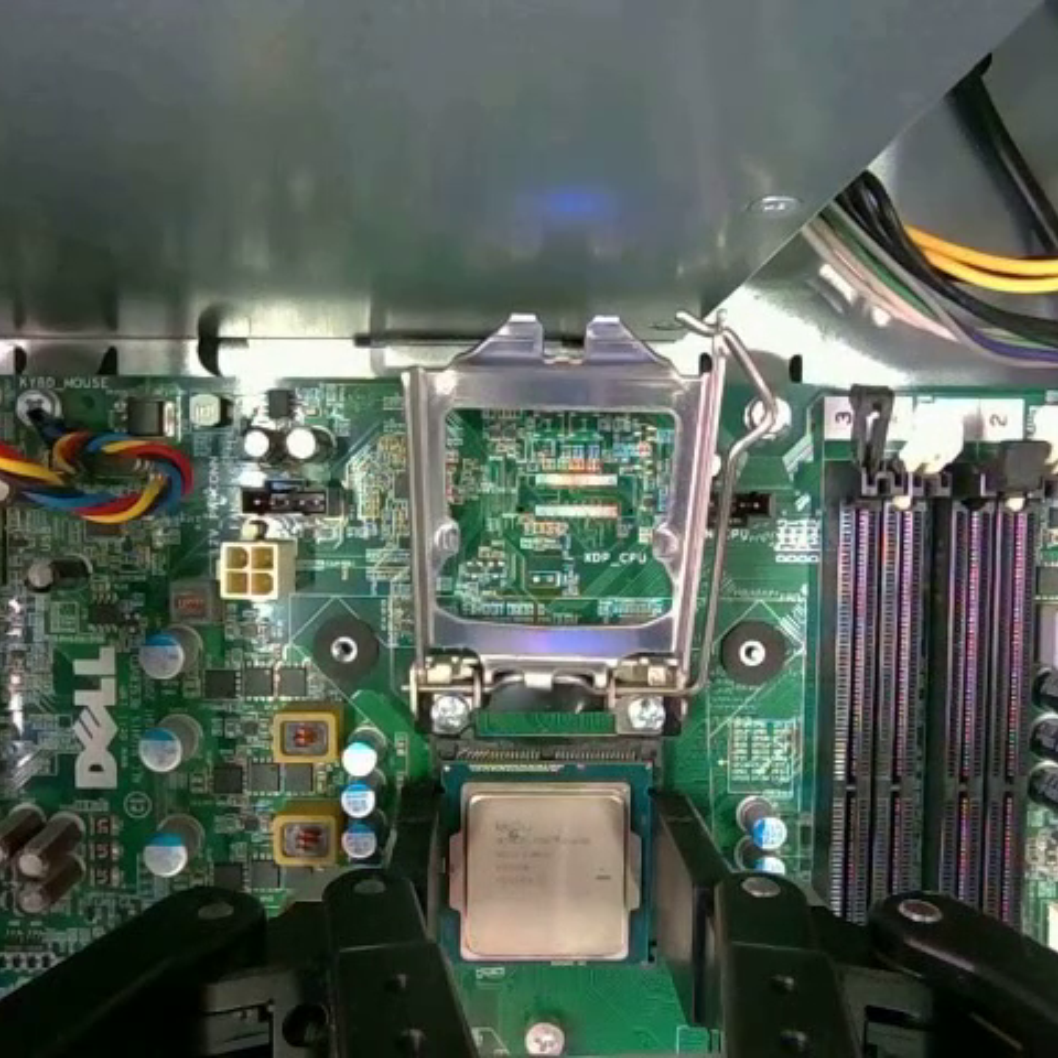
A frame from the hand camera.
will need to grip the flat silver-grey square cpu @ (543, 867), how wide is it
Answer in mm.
About 29mm

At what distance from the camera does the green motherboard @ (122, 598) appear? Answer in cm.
About 16.0cm

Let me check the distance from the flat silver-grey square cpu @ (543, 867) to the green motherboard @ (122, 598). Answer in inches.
About 3.6in

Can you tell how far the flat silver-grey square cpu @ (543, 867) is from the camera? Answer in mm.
About 156mm

